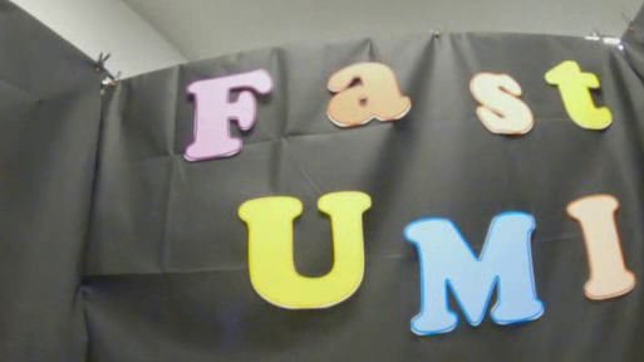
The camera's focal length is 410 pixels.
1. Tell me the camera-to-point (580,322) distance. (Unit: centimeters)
78.7 cm
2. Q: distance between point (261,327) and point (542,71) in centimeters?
122.7 cm
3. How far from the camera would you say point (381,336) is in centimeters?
89.0 cm
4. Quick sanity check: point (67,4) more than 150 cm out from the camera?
yes
